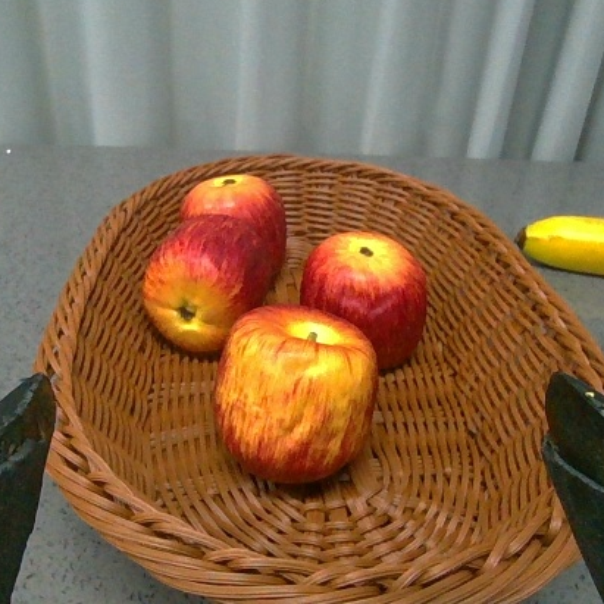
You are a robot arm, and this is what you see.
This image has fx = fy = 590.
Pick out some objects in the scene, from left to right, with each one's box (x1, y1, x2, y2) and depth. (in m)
1. red apple: [143, 215, 272, 353]; 0.295 m
2. red apple: [181, 173, 287, 275]; 0.357 m
3. red apple: [213, 304, 378, 483]; 0.221 m
4. red apple: [300, 231, 428, 369]; 0.296 m

